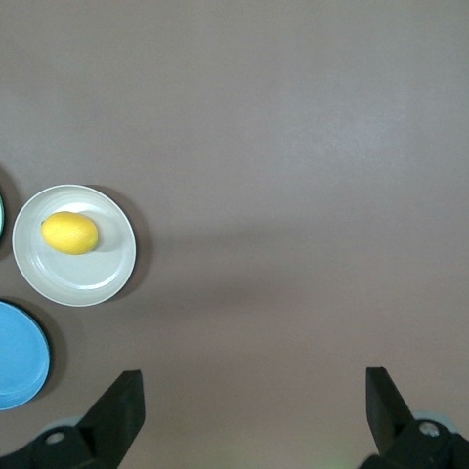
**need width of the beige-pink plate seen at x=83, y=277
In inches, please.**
7.8 inches

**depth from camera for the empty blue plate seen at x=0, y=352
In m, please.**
0.640 metres

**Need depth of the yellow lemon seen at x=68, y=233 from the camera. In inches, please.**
21.5 inches

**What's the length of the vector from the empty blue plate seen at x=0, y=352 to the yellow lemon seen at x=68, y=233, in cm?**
28.1 centimetres

